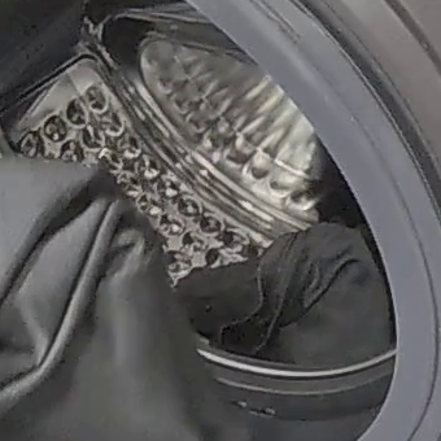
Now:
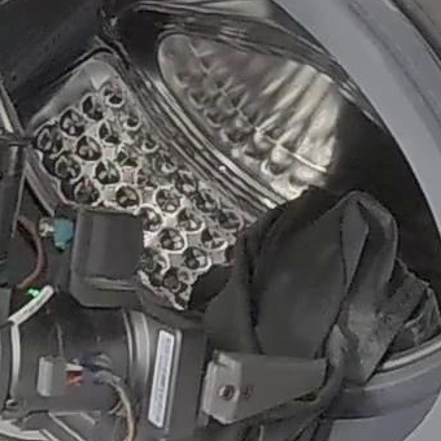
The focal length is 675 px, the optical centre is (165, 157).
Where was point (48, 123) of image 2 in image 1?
[32, 129]
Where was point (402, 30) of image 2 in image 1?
[333, 52]
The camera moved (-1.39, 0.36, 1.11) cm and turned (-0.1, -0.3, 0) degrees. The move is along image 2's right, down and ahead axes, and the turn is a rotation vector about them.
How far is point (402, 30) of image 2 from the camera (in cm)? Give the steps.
Match in image 1: (333, 52)
Lens distortion: too large to triangulate
Depth by eye: about 16.0 cm
